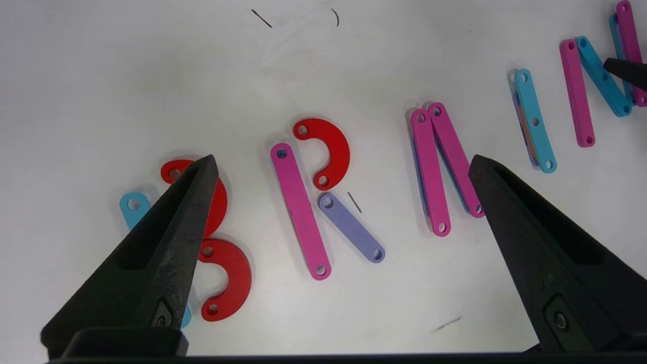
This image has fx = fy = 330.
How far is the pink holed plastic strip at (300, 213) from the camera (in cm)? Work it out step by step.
Real size ≈ 13.1 cm
Opposite edges: (278, 144), (322, 279)
Size in the image = sqrt((322 - 278)^2 + (279 - 144)^2) = 142 px
Distance = focal length * real size / size in the image = 330 * 13.1 / 142 = 30.4 cm
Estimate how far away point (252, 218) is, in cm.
29.5
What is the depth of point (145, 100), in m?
0.274
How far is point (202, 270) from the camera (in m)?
0.285
